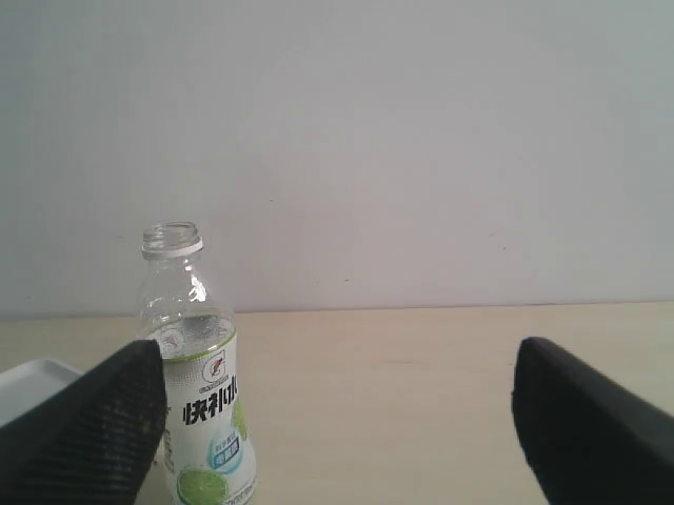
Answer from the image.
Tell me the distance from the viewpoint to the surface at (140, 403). 97 millimeters.
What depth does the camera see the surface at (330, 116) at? 657 millimeters.
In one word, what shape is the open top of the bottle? Round
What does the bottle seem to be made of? It seems to be made of clear plastic.
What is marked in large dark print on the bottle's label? Chinese characters
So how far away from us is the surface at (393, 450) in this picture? 481 millimeters.
